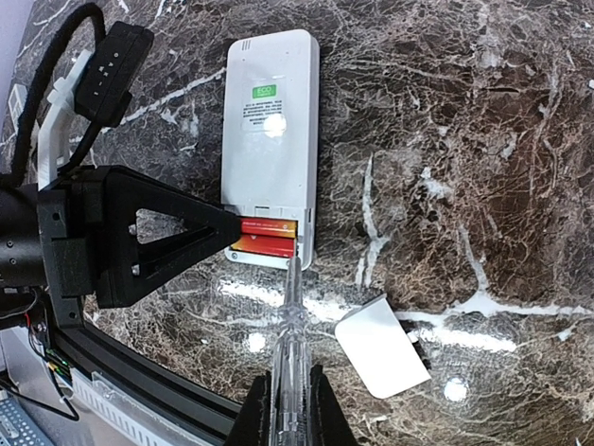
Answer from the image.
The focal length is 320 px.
is the surface at x=513, y=298 more distant from the lens than the surface at x=81, y=419 -> no
Please determine how far apart the surface at x=257, y=122 and the surface at x=78, y=350 are. -> about 33.0cm
If I drew a straight line from the surface at x=81, y=419 to the surface at x=87, y=388, how long would it be? -> about 7.8cm
depth check: the surface at x=87, y=388 vs the surface at x=257, y=122, which is farther -> the surface at x=87, y=388
